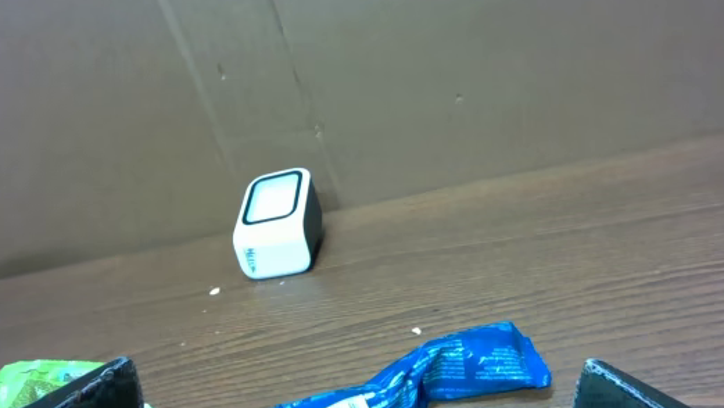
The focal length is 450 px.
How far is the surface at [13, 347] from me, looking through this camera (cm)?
55.8 centimeters
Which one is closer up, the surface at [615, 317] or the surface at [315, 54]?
the surface at [615, 317]
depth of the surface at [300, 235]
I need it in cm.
50.9 centimeters
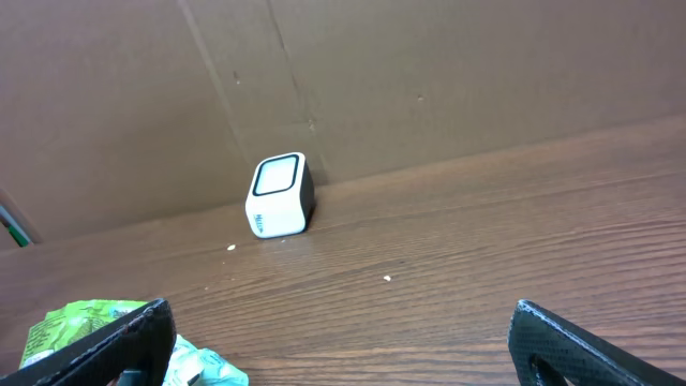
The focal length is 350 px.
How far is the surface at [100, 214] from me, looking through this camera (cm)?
80.2 centimeters
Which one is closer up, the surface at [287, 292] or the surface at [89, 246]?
the surface at [287, 292]
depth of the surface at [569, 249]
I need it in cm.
34.5 centimeters
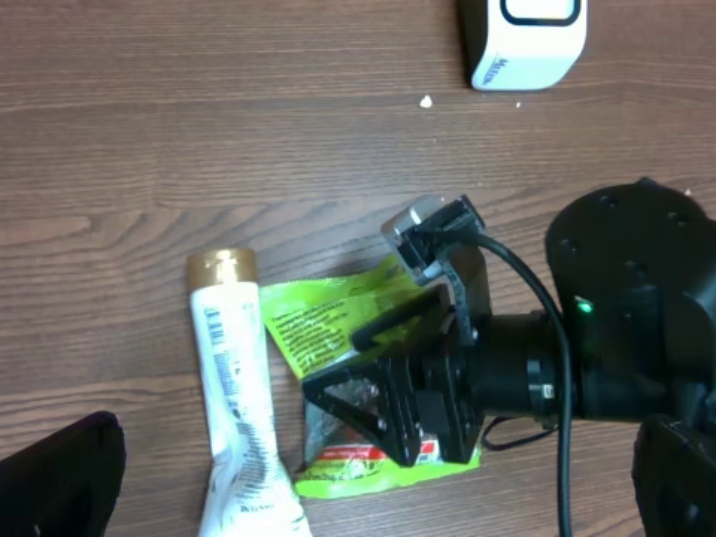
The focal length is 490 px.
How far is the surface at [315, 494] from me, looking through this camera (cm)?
33.4 centimeters
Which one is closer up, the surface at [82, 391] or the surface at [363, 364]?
the surface at [363, 364]
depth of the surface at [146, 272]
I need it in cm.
36.3 centimeters
